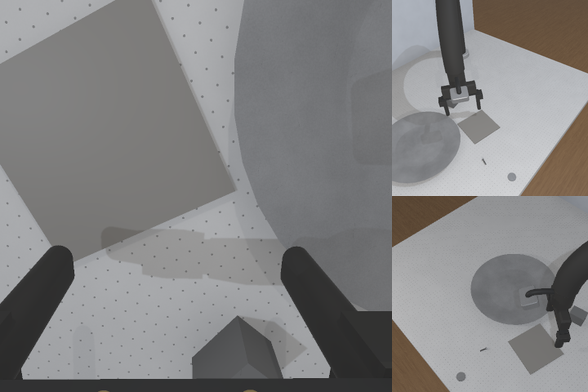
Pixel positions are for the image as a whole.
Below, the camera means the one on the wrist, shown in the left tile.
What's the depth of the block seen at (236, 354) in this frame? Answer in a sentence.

Measured from the camera, the block seen at (236, 354) is 17.0 centimeters away.

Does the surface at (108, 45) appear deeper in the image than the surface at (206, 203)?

No.

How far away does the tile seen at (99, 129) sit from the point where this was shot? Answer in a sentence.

In camera coordinates, the tile seen at (99, 129) has a depth of 16.0 centimeters.

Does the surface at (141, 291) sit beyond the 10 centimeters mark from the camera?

Yes.

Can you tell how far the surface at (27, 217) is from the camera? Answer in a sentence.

The camera sees the surface at (27, 217) at a depth of 17.5 centimeters.

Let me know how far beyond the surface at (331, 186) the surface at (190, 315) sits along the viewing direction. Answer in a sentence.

The additional distance from the camera to the surface at (190, 315), beyond the surface at (331, 186), is 3.1 centimeters.

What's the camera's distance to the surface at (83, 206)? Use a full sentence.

The camera's distance to the surface at (83, 206) comes out to 17.1 centimeters.

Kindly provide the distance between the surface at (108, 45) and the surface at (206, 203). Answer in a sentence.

A straight line from the surface at (108, 45) to the surface at (206, 203) would be 9.4 centimeters long.

